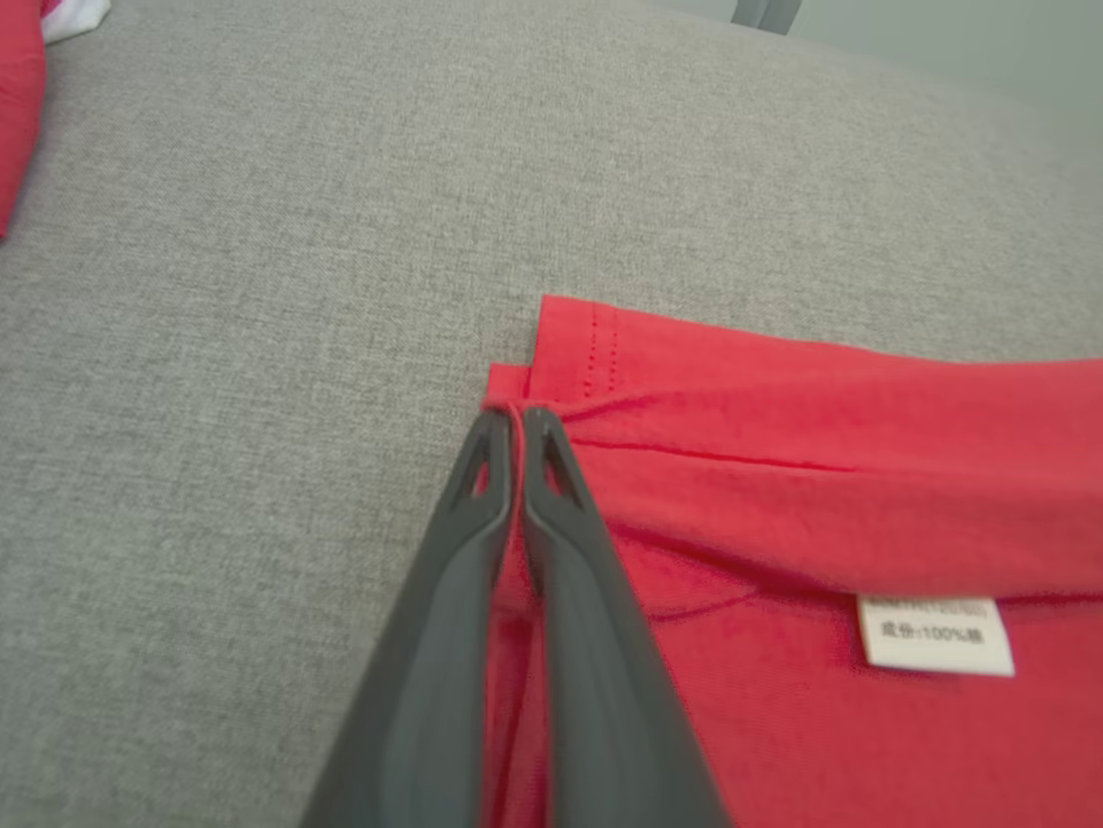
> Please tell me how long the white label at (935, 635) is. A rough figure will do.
3 cm
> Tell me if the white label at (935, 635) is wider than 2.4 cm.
no
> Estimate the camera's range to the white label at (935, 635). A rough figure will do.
11 cm
